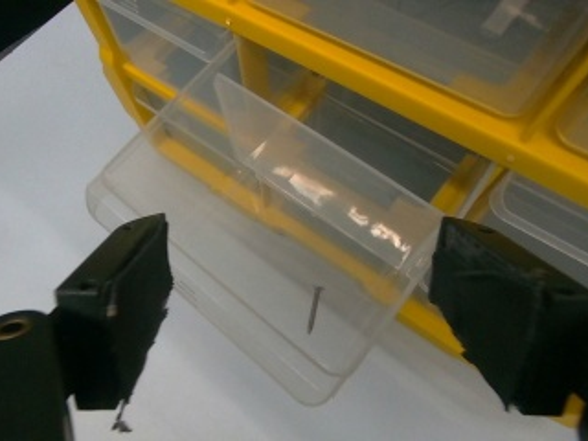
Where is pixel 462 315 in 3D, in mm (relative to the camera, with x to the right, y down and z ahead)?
(37, 21, 92)

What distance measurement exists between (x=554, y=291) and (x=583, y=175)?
0.256 ft

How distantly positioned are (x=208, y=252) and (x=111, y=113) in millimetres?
197

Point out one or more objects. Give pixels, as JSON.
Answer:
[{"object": "single screw", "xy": [315, 307]}]

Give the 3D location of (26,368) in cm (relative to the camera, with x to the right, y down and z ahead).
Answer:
(-3.7, 2.1, 5.3)

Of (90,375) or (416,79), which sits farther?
(416,79)

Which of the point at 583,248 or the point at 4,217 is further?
the point at 4,217

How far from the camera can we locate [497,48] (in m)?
0.123

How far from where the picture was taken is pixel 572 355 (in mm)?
72

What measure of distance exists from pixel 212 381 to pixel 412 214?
0.224 metres

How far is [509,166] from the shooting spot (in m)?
0.140

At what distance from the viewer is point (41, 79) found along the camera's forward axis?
0.431m

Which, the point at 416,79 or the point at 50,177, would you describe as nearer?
the point at 416,79

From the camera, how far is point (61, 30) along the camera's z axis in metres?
0.461

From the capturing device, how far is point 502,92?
5.16 inches

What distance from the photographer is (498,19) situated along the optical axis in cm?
11.8

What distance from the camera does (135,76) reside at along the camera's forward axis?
0.896 feet

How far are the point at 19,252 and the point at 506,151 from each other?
0.391m
